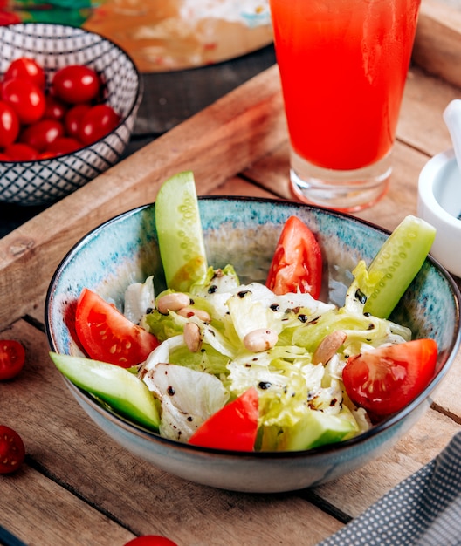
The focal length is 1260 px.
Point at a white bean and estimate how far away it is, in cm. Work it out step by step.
Pixel: (328, 346)
Edge pixels: (313, 363), (343, 331)
Apparent size = sqrt((343 - 313)**2 + (363 - 331)**2) = 44 px
True size ~ 1.8 cm
Depth = focal length * true size / apparent size = 1260 * 1.8 / 44 = 51.5 cm
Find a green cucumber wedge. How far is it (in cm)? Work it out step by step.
Pixel: (180, 232)
Edge pixels: (175, 174), (185, 291)
Apparent size = sqrt((185 - 175)**2 + (291 - 174)**2) = 117 px
True size ~ 5.5 cm
Depth = focal length * true size / apparent size = 1260 * 5.5 / 117 = 59.2 cm
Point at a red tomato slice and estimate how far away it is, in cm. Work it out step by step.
Pixel: (390, 375)
Edge pixels: (348, 395), (436, 353)
Apparent size = sqrt((436 - 348)**2 + (395 - 353)**2) = 98 px
True size ~ 4.0 cm
Depth = focal length * true size / apparent size = 1260 * 4.0 / 98 = 51.4 cm
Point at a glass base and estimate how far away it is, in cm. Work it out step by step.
Pixel: (340, 184)
Edge pixels: (291, 181), (388, 186)
Apparent size = sqrt((388 - 291)**2 + (186 - 181)**2) = 97 px
True size ~ 5.3 cm
Depth = focal length * true size / apparent size = 1260 * 5.3 / 97 = 68.8 cm
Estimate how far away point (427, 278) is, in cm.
56.3
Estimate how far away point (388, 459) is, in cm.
54.9
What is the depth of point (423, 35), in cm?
78.0
